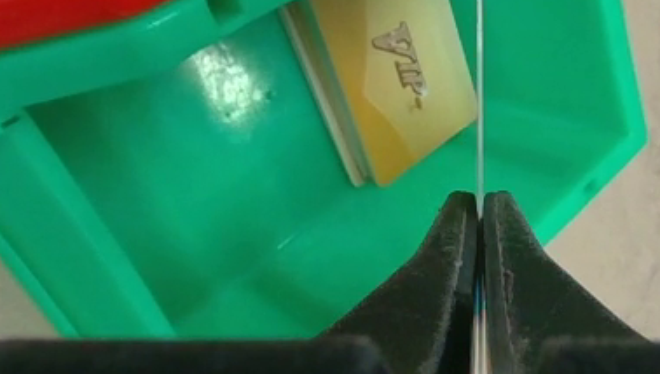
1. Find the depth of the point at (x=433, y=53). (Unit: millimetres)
That's 269 millimetres.
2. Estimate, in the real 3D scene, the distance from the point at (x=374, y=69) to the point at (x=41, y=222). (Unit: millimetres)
It comes to 118 millimetres.
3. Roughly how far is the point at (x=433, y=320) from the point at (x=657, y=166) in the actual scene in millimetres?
The distance is about 365 millimetres.
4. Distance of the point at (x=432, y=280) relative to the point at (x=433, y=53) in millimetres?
Just about 185 millimetres.
